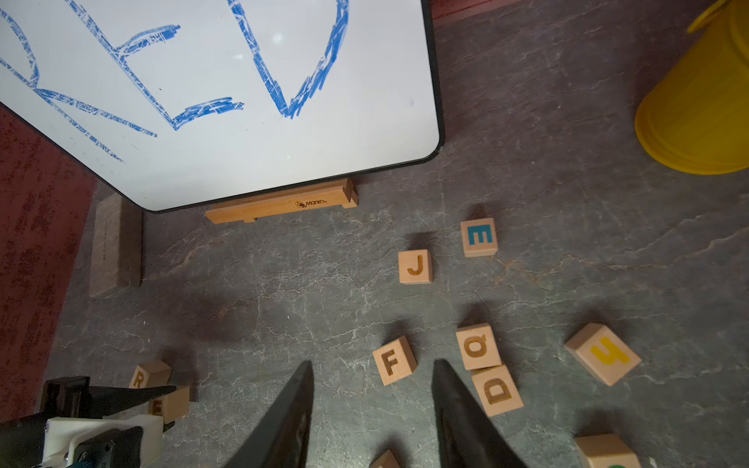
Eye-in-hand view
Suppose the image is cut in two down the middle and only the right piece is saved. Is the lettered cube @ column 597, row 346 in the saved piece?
yes

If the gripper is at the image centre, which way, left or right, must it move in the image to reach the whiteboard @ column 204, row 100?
left

